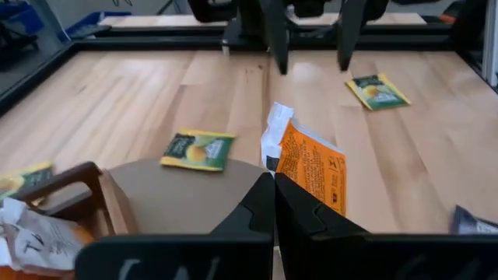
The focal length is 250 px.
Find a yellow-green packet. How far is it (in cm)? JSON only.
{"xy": [198, 150], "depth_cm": 29.9}
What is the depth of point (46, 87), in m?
0.42
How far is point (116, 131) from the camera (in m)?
0.34
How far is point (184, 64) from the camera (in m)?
0.45
